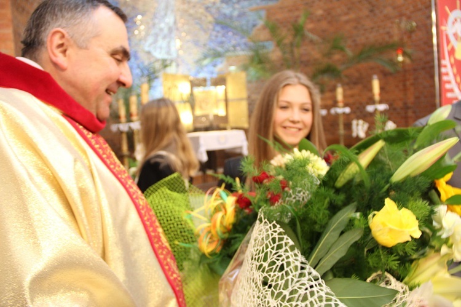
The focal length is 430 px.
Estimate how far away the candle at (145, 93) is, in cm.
643.0
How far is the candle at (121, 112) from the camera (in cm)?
563.7
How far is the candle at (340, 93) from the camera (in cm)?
585.9
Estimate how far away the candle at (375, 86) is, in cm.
505.9
